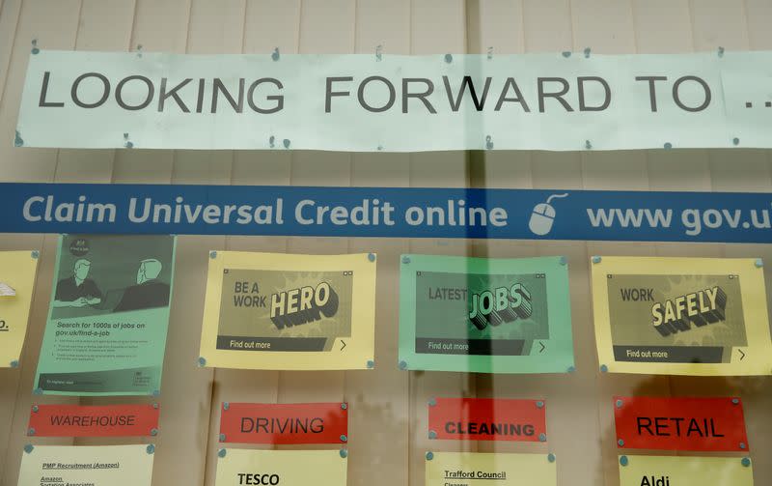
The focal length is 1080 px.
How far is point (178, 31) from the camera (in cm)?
206.9
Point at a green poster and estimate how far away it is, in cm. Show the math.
Position in the image: (484, 315)
Edge pixels: (399, 309), (569, 319)
Size in pixels = sqrt((569 - 399)^2 + (319 - 309)^2) = 170 px
Actual size: about 29.5 cm
Depth = focal length * actual size / size in pixels = 1080 * 29.5 / 170 = 187.4 cm
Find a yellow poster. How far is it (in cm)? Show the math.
Position in the image: (289, 311)
Edge pixels: (205, 313), (374, 309)
Size in pixels = sqrt((374 - 205)^2 + (313 - 309)^2) = 169 px
Actual size: about 29.5 cm
Depth = focal length * actual size / size in pixels = 1080 * 29.5 / 169 = 188.5 cm
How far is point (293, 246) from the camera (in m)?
1.931
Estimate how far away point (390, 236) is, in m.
1.915
